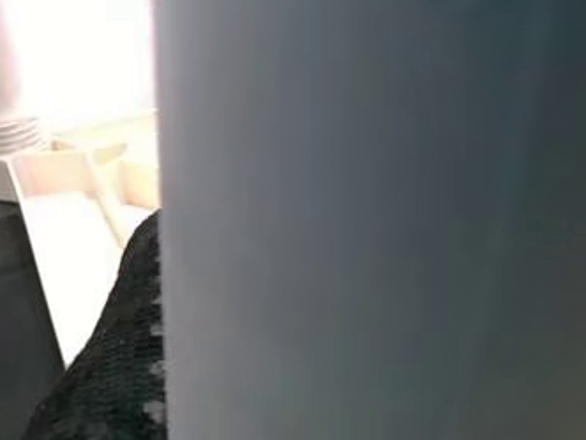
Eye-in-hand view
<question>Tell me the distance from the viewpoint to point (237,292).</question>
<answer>5.6 cm</answer>
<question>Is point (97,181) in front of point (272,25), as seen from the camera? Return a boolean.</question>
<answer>False</answer>
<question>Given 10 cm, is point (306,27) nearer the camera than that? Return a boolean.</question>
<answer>True</answer>
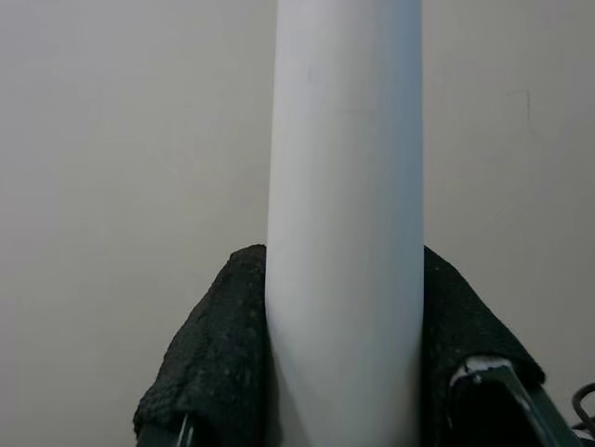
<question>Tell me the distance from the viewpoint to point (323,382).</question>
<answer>6.3 cm</answer>
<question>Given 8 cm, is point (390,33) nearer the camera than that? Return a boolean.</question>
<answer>True</answer>
